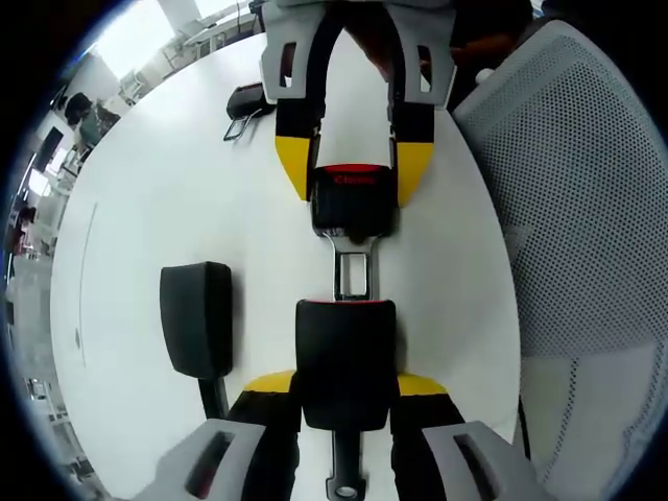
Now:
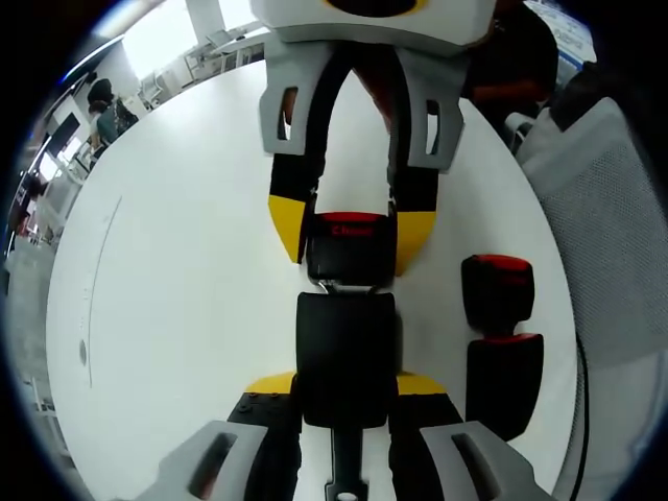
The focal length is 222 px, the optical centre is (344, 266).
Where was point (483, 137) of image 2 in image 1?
hidden
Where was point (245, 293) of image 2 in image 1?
[158, 265]
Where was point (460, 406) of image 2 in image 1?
hidden
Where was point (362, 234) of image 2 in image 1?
moved
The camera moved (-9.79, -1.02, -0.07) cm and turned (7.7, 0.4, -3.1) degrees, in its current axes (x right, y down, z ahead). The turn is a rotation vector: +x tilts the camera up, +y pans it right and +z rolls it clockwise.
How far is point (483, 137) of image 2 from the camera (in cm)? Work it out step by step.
Same point in image 1: hidden, so can't triangulate
Depth ≈ 19.9 cm
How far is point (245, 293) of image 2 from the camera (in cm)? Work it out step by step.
Same point in image 1: (158, 265)
Lens distortion: too large to triangulate
Depth ≈ 14.7 cm
